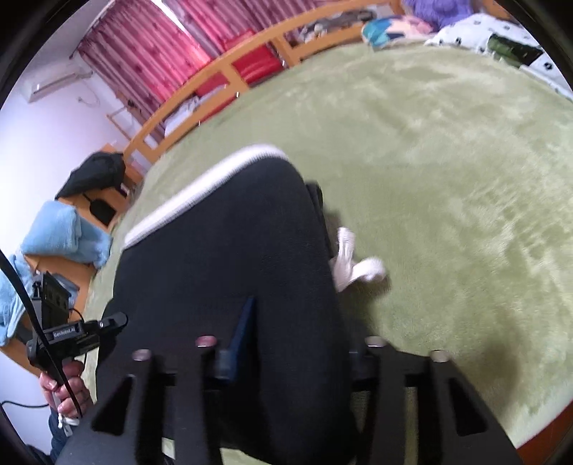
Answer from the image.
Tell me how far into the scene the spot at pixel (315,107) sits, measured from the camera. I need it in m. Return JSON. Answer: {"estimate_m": 0.394}
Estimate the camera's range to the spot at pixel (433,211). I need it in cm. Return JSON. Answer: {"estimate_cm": 14.9}
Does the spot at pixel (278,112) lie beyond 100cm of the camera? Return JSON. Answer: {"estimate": false}
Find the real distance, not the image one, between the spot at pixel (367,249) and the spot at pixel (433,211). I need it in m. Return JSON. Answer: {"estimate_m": 0.064}
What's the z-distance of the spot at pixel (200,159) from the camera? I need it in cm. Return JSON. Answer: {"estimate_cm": 60.5}
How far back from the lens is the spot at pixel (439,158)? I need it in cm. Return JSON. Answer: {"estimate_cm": 17.1}
